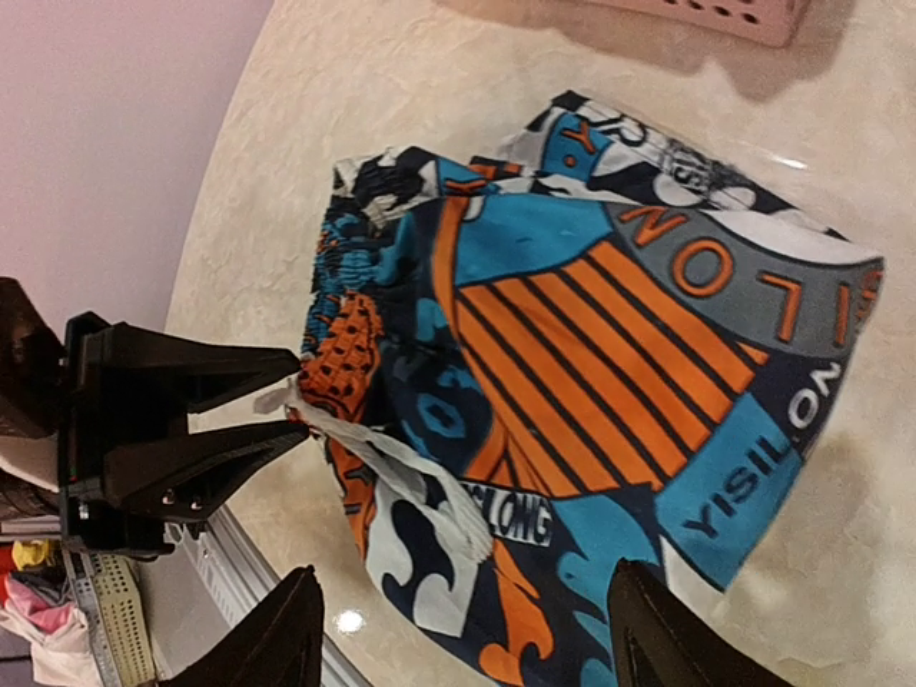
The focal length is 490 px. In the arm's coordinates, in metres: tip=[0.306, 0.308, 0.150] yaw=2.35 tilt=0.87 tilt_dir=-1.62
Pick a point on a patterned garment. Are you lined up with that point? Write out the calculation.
Patterned garment: pixel (590, 321)
Spot straight below the gripper: (602, 526)
Gap right in the picture ≈ -0.001 m
Gap up in the picture ≈ 0.069 m
Picture right, in the arm's axes = (cos(yaw), sin(yaw)) = (cos(2.35), sin(2.35)) = (-0.703, 0.711)
Picture up, in the arm's axes = (-sin(yaw), cos(yaw)) = (-0.711, -0.703)
Move = gap right × picture right + gap up × picture up = -0.001 × (-0.703, 0.711) + 0.069 × (-0.711, -0.703) = (-0.048, -0.049) m
Target = tip + move = (0.306, 0.308) + (-0.048, -0.049) = (0.258, 0.259) m
Length of the move = √((-0.048)² + (-0.049)²) = 0.069 m
Lined up (within 0.02 m)? 0.069 ≥ 0.02, so no
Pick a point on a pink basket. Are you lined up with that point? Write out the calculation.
Pink basket: pixel (767, 22)
Spot straight below the gripper: (602, 526)
Gap right in the picture ≈ 0.091 m
Gap up in the picture ≈ 0.201 m
Picture right, in the arm's axes = (cos(yaw), sin(yaw)) = (cos(2.35), sin(2.35)) = (-0.703, 0.711)
Picture up, in the arm's axes = (-sin(yaw), cos(yaw)) = (-0.711, -0.703)
Move = gap right × picture right + gap up × picture up = 0.091 × (-0.703, 0.711) + 0.201 × (-0.711, -0.703) = (-0.207, -0.077) m
Target = tip + move = (0.306, 0.308) + (-0.207, -0.077) = (0.099, 0.231) m
Length of the move = √((-0.207)² + (-0.077)²) = 0.221 m
Lined up (within 0.02 m)? 0.221 ≥ 0.02, so no
